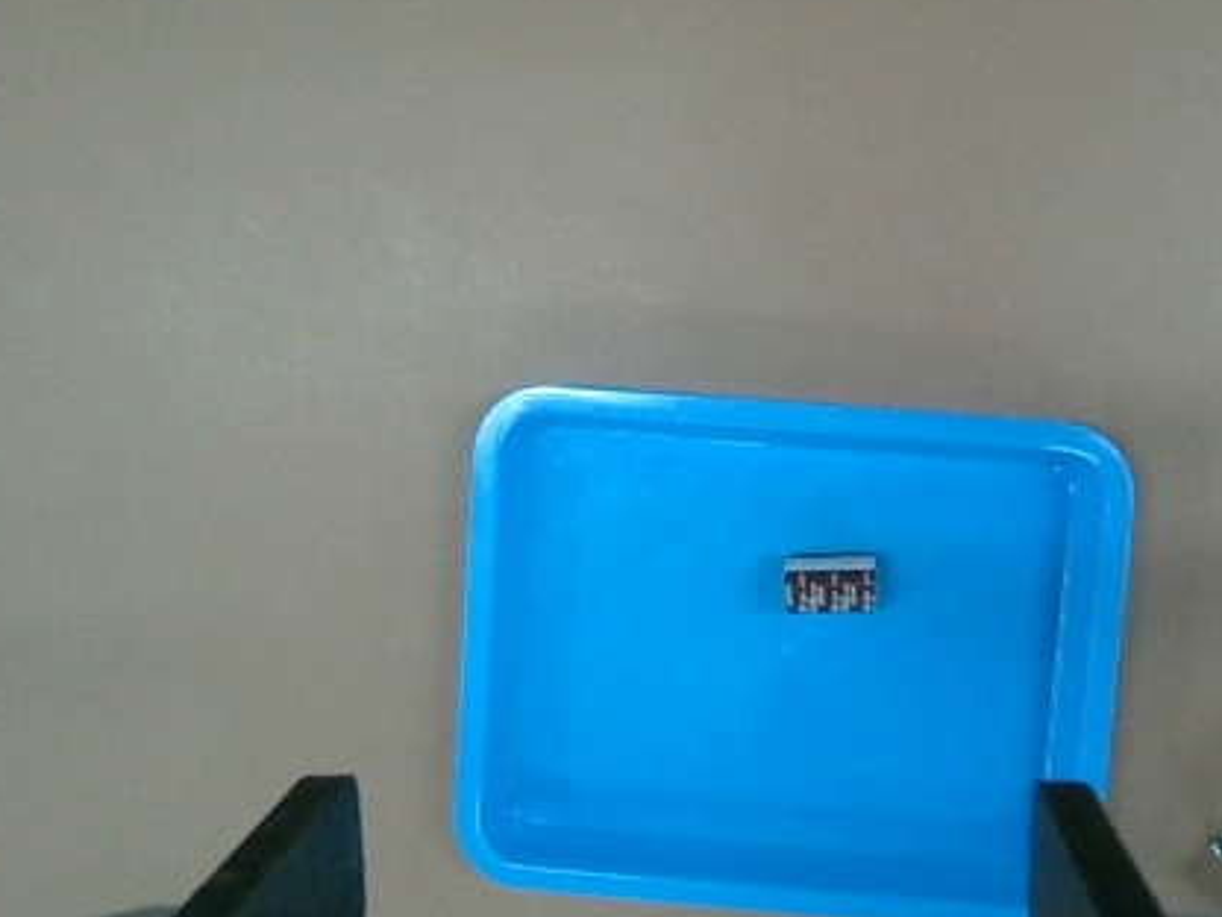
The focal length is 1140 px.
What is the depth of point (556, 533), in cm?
60.6
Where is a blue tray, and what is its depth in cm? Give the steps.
Location: (677, 739)
Edge pixels: (464, 635), (1114, 683)
Size in the image = √((1114 − 464)² + (683 − 635)²) = 652 px
Real size ≈ 33.4 cm
Depth = focal length × real size / size in the image = 1140 × 33.4 / 652 = 58.4 cm
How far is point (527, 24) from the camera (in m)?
0.595
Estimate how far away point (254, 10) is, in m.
0.599
